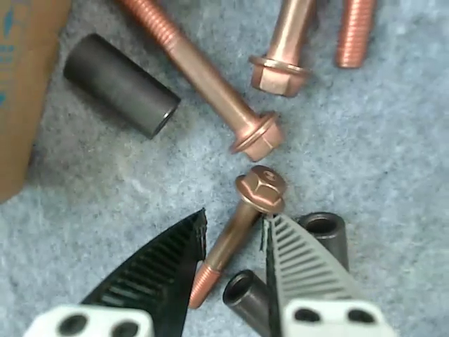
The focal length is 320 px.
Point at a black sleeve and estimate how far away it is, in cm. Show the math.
Pixel: (119, 85)
Opposite edges: (72, 49), (168, 118)
Size in the image = sqrt((168 - 72)**2 + (118 - 49)**2) = 118 px
Actual size ~ 3.5 cm
Depth = focal length * actual size / size in the image = 320 * 3.5 / 118 = 9.5 cm
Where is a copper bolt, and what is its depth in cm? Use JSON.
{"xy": [242, 225], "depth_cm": 12.3}
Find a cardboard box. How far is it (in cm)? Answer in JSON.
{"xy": [20, 90], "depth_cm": 9.7}
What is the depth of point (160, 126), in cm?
10.4
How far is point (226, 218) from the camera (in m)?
0.129
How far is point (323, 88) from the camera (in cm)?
10.7
